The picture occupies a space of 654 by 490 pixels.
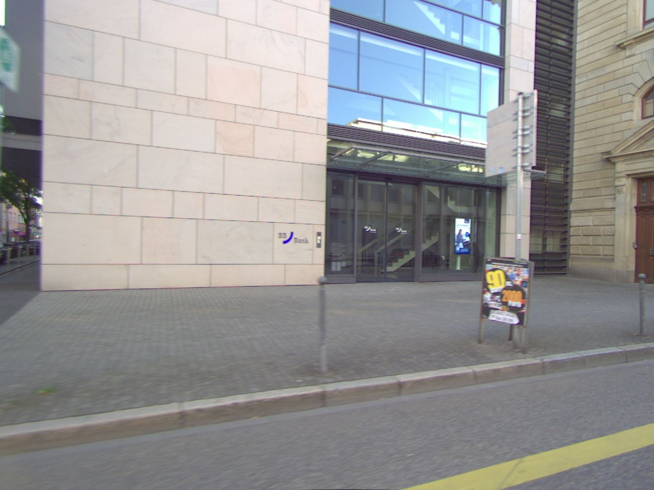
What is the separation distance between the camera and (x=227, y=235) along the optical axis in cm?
1084

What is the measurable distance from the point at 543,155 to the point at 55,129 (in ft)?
55.0

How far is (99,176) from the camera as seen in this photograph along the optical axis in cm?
973

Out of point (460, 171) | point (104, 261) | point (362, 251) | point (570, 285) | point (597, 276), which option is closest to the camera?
point (104, 261)

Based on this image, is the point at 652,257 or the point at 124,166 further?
the point at 652,257

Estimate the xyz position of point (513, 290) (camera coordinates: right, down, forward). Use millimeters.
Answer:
(2645, 619, 5541)

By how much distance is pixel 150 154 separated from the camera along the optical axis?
1010 cm

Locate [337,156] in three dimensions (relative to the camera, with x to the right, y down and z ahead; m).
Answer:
(0.33, -2.53, 11.92)

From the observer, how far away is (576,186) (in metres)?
16.6

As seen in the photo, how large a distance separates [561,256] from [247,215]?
13.8 meters

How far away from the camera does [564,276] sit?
14252 mm

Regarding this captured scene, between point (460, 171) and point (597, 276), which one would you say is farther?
point (597, 276)

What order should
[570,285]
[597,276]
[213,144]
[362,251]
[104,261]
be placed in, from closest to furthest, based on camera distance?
[104,261] < [213,144] < [570,285] < [597,276] < [362,251]

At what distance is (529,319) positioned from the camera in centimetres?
689

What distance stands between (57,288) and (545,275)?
14798 mm

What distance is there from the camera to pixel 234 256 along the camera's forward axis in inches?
431

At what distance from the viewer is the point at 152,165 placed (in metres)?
10.2

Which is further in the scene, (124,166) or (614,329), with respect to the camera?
(124,166)

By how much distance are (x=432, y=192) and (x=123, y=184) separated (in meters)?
32.0

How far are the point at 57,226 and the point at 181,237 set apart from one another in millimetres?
2597

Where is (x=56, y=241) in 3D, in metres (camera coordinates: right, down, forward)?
(-6.07, -0.06, 9.46)

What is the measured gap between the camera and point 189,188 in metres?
10.5

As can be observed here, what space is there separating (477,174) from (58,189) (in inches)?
481
